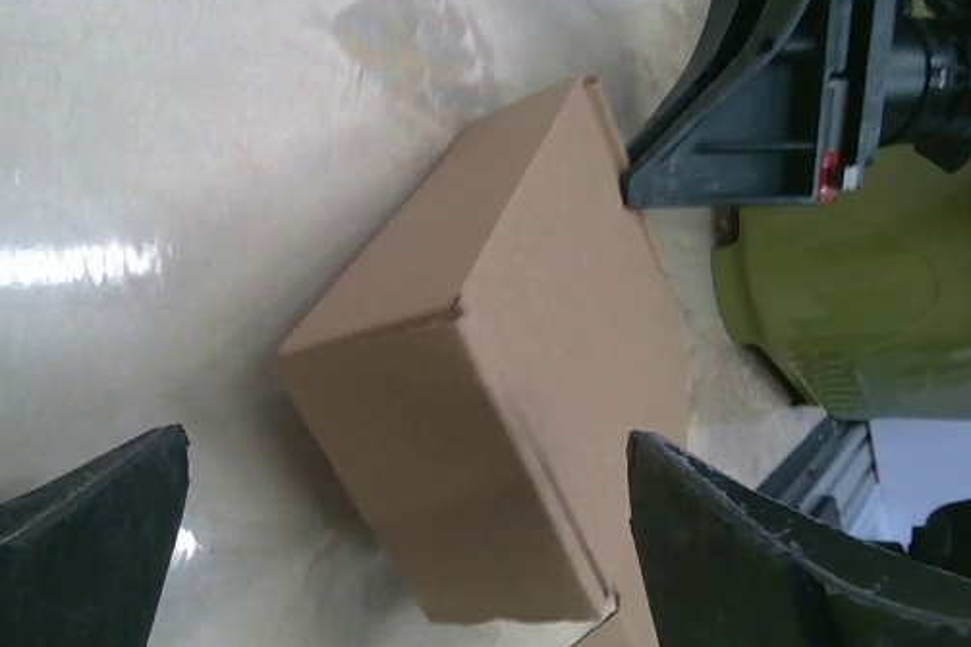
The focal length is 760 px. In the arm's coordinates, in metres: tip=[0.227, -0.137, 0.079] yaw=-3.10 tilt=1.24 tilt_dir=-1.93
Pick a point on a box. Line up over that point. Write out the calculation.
Box: pixel (473, 375)
Where the gripper would land: (192, 452)
Offset right in the picture ≈ 0.013 m
Offset up in the picture ≈ 0.013 m
Picture right, in the arm's axes = (cos(yaw), sin(yaw)) = (cos(-3.10), sin(-3.10)) = (-0.999, -0.042)
Picture up, in the arm's axes = (-sin(yaw), cos(yaw)) = (0.042, -0.999)
Move = offset right × picture right + offset up × picture up = 0.013 × (-0.999, -0.042) + 0.013 × (0.042, -0.999) = (-0.012, -0.014) m
New position = tip + move = (0.227, -0.137) + (-0.012, -0.014) = (0.215, -0.151) m
Length of the move = √((-0.012)² + (-0.014)²) = 0.018 m
Lined up before moving (within 0.02 m)? 0.018 < 0.02, so yes
